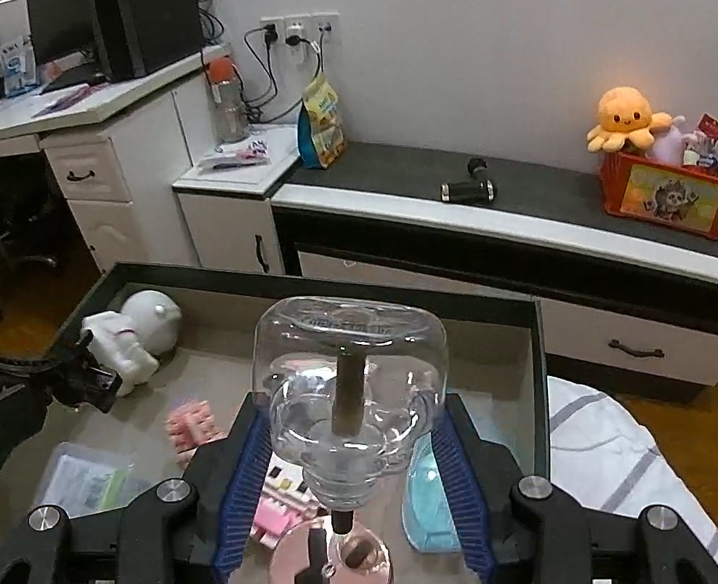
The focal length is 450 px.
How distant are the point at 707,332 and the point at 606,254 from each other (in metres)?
0.342

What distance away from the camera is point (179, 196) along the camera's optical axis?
112.4 cm

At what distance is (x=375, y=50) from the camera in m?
1.076

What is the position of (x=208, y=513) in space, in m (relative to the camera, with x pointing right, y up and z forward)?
(-0.027, -0.040, 0.071)

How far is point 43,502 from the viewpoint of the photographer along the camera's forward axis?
171 mm

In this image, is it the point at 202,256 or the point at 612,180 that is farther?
the point at 202,256

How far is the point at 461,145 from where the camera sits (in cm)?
117.5

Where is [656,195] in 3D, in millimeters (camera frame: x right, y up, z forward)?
(682, 221, 846)

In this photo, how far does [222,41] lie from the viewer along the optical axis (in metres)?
1.175

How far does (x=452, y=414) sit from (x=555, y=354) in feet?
3.423

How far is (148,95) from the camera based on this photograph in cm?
97.0

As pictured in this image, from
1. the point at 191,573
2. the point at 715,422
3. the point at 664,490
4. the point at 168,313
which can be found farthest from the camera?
the point at 715,422

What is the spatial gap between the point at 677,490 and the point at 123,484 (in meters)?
0.294

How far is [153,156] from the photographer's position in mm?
1024

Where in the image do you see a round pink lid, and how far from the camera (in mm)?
(334, 577), 136 mm

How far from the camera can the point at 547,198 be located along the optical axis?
38.65 inches

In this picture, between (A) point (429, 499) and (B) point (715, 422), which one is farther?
(B) point (715, 422)

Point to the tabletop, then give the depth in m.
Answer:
(614, 450), 0.212 m

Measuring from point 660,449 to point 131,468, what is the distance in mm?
1144
